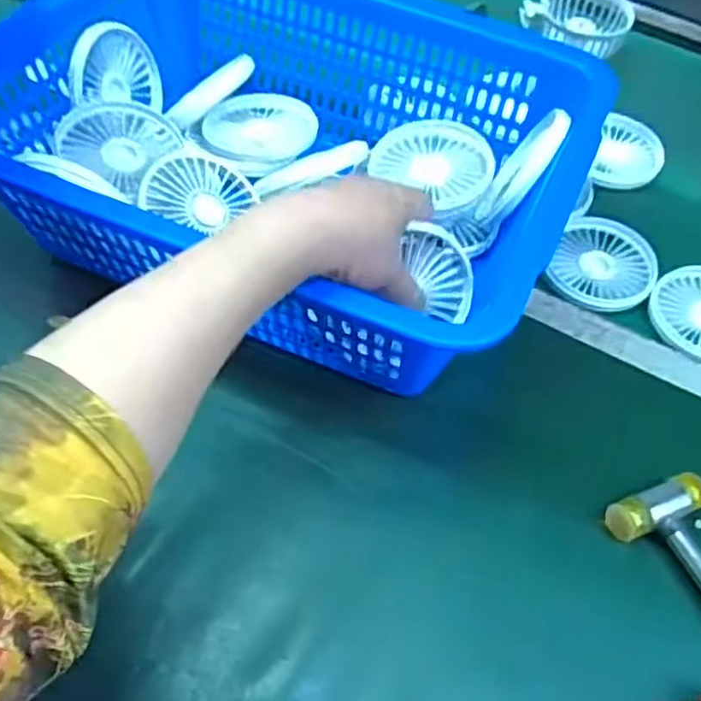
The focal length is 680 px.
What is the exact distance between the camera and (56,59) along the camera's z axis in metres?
0.520

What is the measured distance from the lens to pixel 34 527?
0.243 meters

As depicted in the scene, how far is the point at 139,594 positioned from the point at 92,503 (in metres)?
0.140

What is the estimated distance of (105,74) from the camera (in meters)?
0.551

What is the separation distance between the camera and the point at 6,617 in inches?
8.74

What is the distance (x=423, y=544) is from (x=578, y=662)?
4.26 inches

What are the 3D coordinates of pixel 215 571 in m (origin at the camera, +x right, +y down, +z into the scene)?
(-0.079, 0.131, 0.379)

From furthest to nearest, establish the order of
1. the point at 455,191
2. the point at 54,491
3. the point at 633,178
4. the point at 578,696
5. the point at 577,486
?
the point at 633,178 → the point at 455,191 → the point at 577,486 → the point at 578,696 → the point at 54,491

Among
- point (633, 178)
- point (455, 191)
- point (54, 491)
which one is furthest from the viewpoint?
point (633, 178)

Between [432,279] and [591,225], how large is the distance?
0.647 ft

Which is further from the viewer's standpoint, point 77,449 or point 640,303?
point 640,303

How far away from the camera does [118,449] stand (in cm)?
27.0

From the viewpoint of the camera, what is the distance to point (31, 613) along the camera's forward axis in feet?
0.761

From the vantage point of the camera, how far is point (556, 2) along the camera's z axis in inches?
28.94

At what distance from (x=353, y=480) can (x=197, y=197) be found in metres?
0.225

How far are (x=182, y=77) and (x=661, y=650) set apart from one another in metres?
0.554

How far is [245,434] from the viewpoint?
16.61 inches

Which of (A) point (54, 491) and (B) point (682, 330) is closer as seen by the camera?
(A) point (54, 491)

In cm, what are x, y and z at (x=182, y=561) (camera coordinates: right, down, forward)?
(-9.9, 12.6, 38.3)

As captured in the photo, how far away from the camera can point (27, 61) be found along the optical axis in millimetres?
501

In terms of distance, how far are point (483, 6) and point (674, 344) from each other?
41.2 cm

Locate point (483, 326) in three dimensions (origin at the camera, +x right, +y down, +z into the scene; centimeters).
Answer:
(7.0, -0.8, 36.7)

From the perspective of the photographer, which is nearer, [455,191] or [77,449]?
[77,449]
